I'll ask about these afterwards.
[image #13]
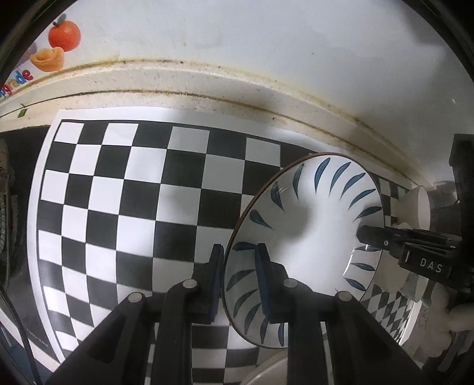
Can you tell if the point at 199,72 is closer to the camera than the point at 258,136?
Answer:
yes
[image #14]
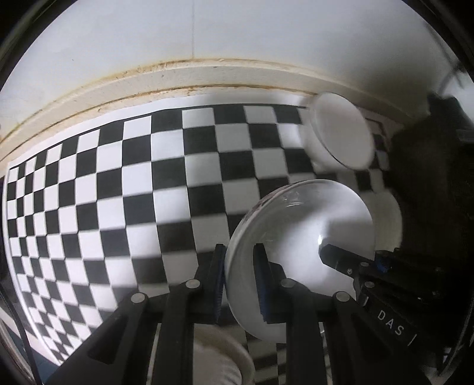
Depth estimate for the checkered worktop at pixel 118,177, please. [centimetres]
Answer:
around 19 cm
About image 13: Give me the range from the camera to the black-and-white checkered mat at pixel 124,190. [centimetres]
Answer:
around 16 cm
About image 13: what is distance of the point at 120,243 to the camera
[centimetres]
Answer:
around 15 cm
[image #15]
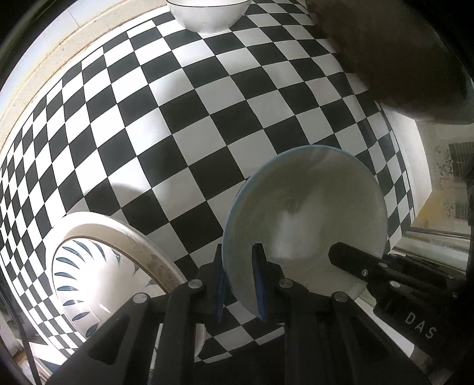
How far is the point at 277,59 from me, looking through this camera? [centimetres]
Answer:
around 17 cm
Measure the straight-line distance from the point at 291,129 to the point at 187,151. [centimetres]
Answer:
around 11 cm
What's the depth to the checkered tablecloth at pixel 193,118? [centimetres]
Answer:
around 16 cm
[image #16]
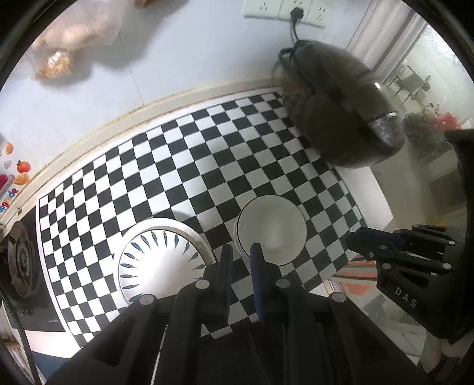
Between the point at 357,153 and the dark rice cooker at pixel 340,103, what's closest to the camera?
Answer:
the dark rice cooker at pixel 340,103
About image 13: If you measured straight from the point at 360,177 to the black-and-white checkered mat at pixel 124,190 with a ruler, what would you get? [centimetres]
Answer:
around 24 cm
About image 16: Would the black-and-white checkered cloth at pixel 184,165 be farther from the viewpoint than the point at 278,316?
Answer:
yes
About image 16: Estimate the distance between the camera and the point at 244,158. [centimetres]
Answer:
around 40 cm
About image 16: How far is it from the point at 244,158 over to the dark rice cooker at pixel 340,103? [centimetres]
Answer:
around 24 cm
